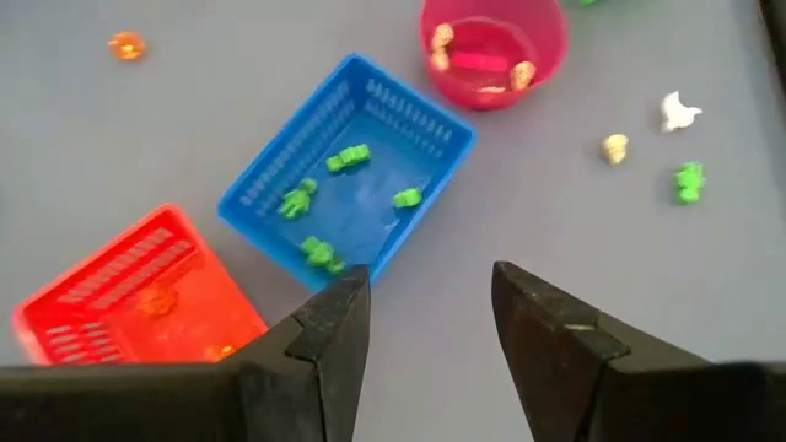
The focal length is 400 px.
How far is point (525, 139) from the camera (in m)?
0.339
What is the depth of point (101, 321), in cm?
28.8
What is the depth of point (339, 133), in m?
0.331
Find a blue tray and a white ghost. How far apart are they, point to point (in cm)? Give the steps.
Blue tray: pixel (361, 109), depth ≈ 33.3 cm
White ghost: pixel (678, 114), depth ≈ 33.8 cm
Gap in the image plane ≈ 27.0 cm
Depth gap = 33.8 - 33.3 = 0.5 cm
Straight-line distance = √(gap in the image plane² + depth gap²) = √(27.0² + 0.5²) = 27.0 cm
